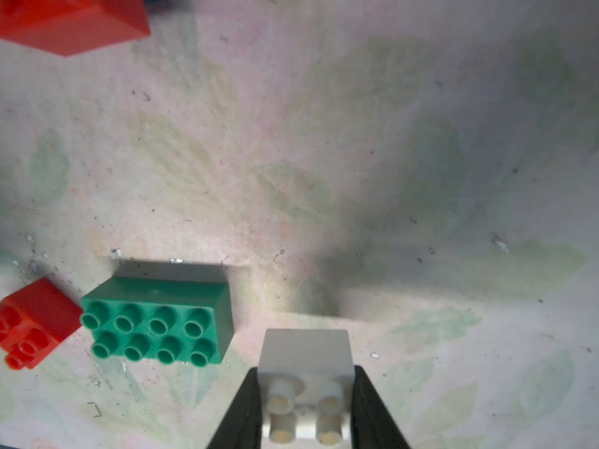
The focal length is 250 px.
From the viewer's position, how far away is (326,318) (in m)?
0.129

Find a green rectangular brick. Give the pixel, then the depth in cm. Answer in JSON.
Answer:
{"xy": [160, 323], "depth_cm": 11.5}

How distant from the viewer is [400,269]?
0.384 feet

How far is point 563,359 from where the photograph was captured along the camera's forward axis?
125 millimetres

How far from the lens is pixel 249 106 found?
10.1 centimetres

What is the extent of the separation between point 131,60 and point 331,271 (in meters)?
0.117

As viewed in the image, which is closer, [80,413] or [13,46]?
[13,46]

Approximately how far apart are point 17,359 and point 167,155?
128mm

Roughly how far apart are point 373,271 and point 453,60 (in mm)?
82

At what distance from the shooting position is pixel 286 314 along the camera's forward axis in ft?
0.430

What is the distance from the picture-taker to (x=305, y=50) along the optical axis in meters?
0.094

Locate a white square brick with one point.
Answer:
(306,345)

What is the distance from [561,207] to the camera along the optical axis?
10.2 cm

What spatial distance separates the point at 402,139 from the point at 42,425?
29.6cm

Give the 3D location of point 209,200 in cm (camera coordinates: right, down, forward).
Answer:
(-4.1, -1.0, 11.5)

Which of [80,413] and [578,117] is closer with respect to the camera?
[578,117]

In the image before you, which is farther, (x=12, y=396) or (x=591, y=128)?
(x=12, y=396)

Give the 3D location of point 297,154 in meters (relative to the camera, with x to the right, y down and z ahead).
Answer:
(-0.001, -0.027, 0.105)

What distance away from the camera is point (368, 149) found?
0.102 m
